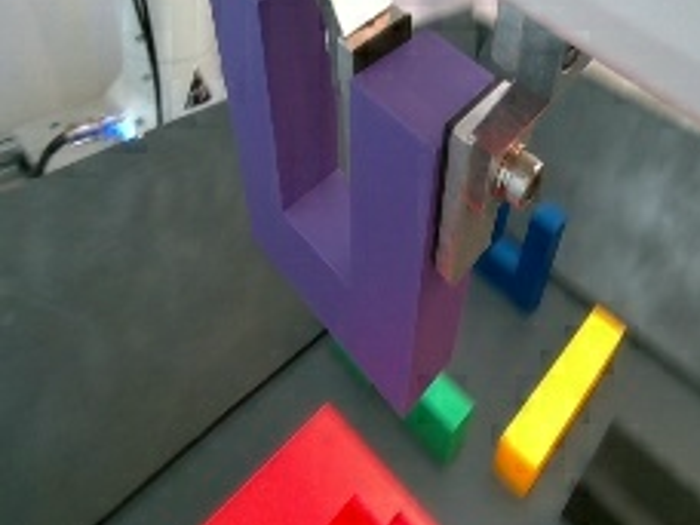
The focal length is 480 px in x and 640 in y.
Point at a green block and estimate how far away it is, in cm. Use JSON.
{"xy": [440, 416], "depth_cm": 43.6}
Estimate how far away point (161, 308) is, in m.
0.424
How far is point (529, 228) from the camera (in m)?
0.542
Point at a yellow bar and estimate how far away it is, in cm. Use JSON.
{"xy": [529, 437], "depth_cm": 44.0}
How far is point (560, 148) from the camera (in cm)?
65.0
